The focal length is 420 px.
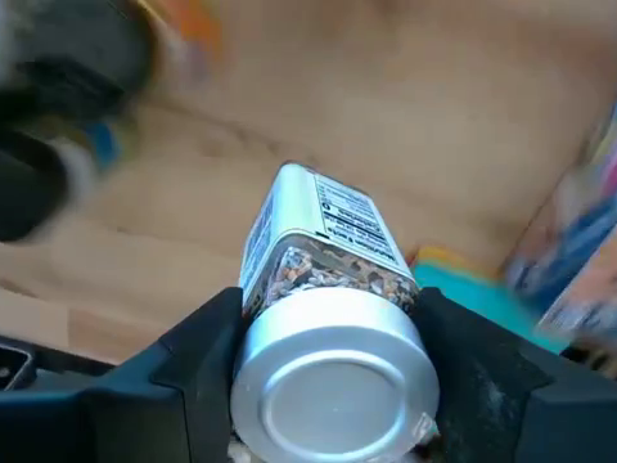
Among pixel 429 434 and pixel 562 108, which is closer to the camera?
pixel 429 434

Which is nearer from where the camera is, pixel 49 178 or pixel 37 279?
pixel 49 178

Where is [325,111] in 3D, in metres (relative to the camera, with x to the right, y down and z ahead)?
(0.010, -0.071, 0.245)

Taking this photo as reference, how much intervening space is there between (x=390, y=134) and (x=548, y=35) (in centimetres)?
9.5

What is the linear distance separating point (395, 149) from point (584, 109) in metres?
0.11

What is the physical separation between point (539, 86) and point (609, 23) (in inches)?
1.63

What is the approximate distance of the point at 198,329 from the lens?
0.252 ft

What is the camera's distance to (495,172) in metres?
0.26

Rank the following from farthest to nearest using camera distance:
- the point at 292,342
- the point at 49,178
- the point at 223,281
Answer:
1. the point at 223,281
2. the point at 49,178
3. the point at 292,342

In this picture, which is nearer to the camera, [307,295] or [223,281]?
[307,295]

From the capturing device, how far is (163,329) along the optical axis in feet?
1.09

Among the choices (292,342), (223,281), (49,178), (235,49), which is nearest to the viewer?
(292,342)

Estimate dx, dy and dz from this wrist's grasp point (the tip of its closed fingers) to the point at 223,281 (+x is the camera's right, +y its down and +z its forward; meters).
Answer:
(-0.069, 0.019, 0.197)

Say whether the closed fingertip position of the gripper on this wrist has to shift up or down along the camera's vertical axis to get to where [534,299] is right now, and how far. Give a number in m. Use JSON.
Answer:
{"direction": "down", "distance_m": 0.023}

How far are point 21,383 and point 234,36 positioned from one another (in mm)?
309

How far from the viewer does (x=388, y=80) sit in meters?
0.24

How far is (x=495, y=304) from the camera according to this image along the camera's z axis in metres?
0.29

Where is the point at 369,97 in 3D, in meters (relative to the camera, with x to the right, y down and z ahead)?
(0.035, -0.078, 0.241)

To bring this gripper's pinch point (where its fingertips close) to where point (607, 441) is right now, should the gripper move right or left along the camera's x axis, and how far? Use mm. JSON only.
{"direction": "right", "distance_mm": 28}

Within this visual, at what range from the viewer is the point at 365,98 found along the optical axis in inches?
9.50

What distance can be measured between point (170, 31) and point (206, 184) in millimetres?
92

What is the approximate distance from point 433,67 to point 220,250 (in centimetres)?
17.9

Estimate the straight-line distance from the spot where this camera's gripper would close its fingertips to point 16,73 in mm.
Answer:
152

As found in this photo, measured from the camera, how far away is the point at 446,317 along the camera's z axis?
8.6 cm

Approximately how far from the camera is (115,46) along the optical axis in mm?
124

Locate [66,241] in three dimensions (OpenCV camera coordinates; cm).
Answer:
(-17.7, 0.7, 29.2)

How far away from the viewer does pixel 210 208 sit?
0.910 feet
